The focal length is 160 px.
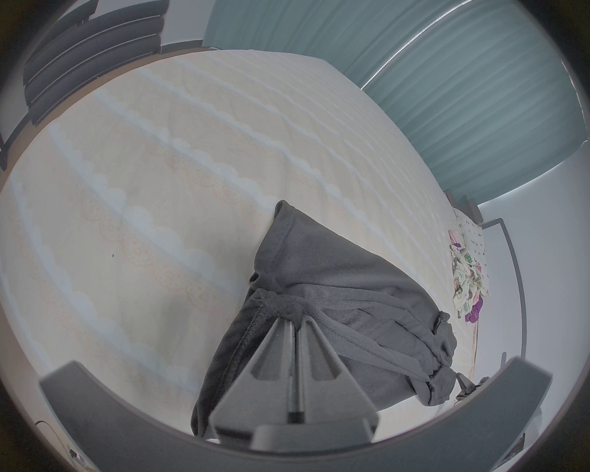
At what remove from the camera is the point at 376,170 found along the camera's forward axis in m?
0.303

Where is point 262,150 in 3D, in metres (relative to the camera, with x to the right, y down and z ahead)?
(-0.036, -0.098, 0.167)

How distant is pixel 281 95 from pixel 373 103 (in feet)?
2.734

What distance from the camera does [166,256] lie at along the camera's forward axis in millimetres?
93

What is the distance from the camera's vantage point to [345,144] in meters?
0.272

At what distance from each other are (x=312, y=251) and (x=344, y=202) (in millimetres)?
104

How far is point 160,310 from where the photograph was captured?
0.080m

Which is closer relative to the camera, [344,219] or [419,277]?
[344,219]

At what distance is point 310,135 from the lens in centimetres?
22.5

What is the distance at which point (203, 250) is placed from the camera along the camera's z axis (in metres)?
0.107

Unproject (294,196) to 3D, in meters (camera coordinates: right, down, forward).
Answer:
(0.000, -0.042, 0.166)

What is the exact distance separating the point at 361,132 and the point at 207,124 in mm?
367

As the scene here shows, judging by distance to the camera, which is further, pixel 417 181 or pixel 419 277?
pixel 417 181

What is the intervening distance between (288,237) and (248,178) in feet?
0.227

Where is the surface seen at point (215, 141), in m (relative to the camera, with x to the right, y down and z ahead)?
(-0.083, -0.100, 0.142)

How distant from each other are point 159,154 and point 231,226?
3.91 inches

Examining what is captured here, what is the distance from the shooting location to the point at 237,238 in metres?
0.123

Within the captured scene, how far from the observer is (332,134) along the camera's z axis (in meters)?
0.263

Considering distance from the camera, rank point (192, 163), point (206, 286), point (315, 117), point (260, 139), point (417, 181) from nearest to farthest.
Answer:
point (206, 286), point (192, 163), point (260, 139), point (315, 117), point (417, 181)

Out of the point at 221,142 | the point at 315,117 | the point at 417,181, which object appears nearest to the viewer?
the point at 221,142

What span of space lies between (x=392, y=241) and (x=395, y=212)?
8.0 cm

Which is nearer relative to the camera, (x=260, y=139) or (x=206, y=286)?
(x=206, y=286)

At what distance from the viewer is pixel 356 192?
23.2 cm
